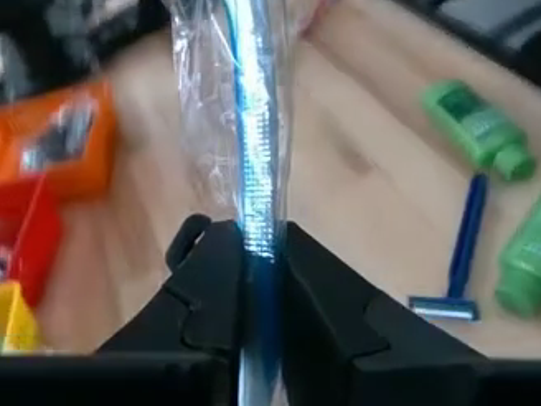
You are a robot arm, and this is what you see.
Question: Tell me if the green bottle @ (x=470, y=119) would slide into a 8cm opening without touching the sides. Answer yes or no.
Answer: yes

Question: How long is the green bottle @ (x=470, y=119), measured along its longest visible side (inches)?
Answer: 4.0in

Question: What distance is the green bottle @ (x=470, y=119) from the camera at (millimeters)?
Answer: 393mm

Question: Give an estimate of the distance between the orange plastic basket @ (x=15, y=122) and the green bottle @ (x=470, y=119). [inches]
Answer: 18.2in

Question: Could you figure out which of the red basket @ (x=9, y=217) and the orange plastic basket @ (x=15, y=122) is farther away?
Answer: the orange plastic basket

